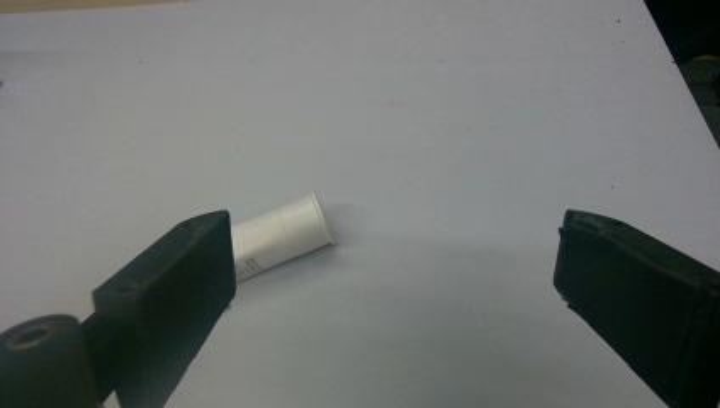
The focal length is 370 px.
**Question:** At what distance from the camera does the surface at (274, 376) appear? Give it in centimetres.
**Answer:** I'd say 14.9 centimetres.

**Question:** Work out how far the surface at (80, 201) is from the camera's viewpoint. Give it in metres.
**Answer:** 0.225 metres from the camera.

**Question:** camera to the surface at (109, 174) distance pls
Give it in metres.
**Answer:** Its depth is about 0.236 metres.

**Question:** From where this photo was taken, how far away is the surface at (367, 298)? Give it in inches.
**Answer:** That's 6.4 inches.

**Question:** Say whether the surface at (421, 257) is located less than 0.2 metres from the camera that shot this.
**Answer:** Yep.

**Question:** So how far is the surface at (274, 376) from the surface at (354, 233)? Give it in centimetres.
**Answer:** It's about 7.2 centimetres.

